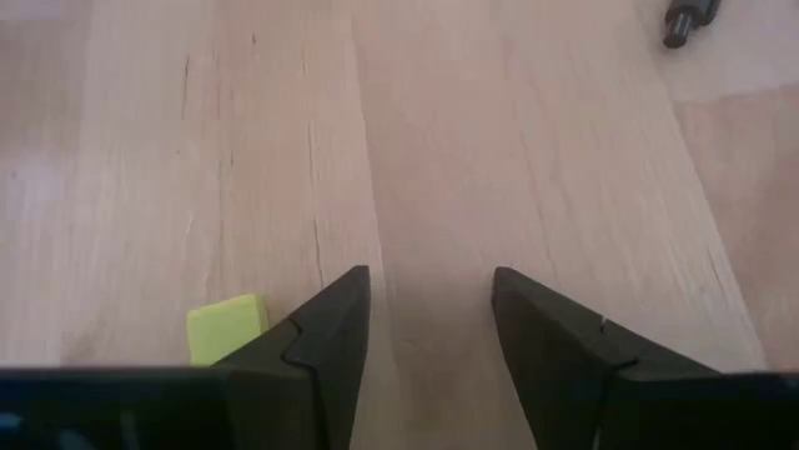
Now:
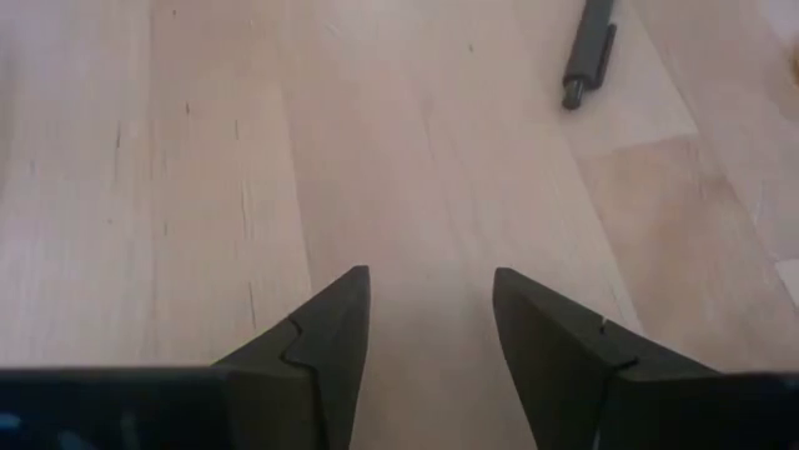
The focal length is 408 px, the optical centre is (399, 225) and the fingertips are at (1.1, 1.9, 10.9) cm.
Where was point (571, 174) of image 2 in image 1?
[668, 121]
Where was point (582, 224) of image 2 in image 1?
[678, 180]
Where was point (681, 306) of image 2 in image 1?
[792, 279]
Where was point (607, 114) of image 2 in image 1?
[716, 53]
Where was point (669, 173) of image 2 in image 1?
[787, 124]
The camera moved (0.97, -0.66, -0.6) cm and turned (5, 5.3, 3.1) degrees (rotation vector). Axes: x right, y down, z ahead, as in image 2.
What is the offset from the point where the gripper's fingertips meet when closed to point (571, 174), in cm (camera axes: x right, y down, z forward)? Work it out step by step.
In image 1: (668, 121)
Lens distortion: small
With the camera's turn undone = (668, 121) rotated by (-5, -5.3, -3.1) degrees = (608, 150)
Parallax in x = 608 − 571 = 37 px
Pixels from centre = 608 − 399 = 209 px
Depth = (focal length × move right − pixels from centre × move ahead) / parallax = (408 × 0.97 − 209 × (-0.6)) / 37 = (395.76 − (-125.4)) / 37 = 521.16 / 37 = 14.1 cm
Right of the camera = (x − centre x) × depth / focal length = (571 − 399) × 14.1 / 408 = 5.9 cm
Down from the camera = (y − centre y) × depth / focal length = (174 − 225) × 14.1 / 408 = -1.8 cm
From the fingertips = (right, down, depth) − fingertips = (5.9, -1.8, 14.1) − (1.1, 1.9, 10.9) = (4.8, -3.7, 3.2) cm
Between the fingers? no
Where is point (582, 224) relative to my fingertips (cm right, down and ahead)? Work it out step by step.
In image 1: (678, 180)
Lens distortion: small
With the camera's turn undone = (678, 180) rotated by (-5, -5.3, -3.1) degrees = (622, 204)
Parallax in x = 622 − 582 = 40 px
Pixels from centre = 622 − 399 = 223 px
Depth = (focal length × move right − pixels from centre × move ahead) / parallax = (408 × 0.97 − 223 × (-0.6)) / 40 = (395.76 − (-133.8)) / 40 = 529.56 / 40 = 13.2 cm
Right of the camera = (x − centre x) × depth / focal length = (582 − 399) × 13.2 / 408 = 5.9 cm
Down from the camera = (y − centre y) × depth / focal length = (224 − 225) × 13.2 / 408 = 0.0 cm
From the fingertips = (right, down, depth) − fingertips = (5.9, 0.0, 13.2) − (1.1, 1.9, 10.9) = (4.8, -1.9, 2.3) cm
Between the fingers? no
